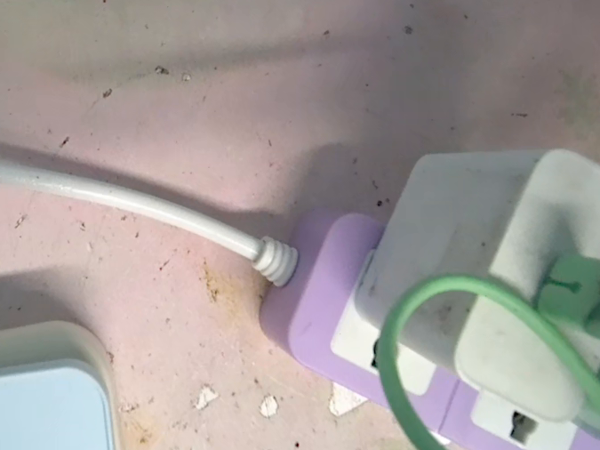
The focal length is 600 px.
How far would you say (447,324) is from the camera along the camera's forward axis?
0.153 m

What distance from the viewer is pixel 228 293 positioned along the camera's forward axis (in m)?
0.218

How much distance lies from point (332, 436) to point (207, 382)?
48 millimetres

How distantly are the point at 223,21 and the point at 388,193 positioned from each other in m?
0.084

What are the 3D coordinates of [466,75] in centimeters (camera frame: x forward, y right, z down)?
(24.0, 5.8, -5.3)

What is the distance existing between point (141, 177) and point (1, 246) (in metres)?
0.054

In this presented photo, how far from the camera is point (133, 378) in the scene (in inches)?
8.23

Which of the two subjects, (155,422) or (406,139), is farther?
(406,139)

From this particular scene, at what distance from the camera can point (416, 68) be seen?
0.234 metres

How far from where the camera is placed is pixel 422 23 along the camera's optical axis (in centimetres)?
23.4

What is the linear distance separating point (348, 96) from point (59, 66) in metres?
0.106

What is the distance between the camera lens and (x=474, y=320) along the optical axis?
0.487ft

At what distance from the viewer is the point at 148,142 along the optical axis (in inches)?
8.05

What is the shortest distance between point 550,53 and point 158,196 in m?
0.156

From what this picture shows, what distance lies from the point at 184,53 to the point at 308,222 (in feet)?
0.232

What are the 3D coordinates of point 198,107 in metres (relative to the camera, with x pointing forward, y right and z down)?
(0.209, -0.037, -0.039)

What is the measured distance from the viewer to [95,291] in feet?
0.665

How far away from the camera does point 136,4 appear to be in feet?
0.655

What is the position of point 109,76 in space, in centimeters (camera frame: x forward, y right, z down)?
(19.9, -6.7, -4.9)
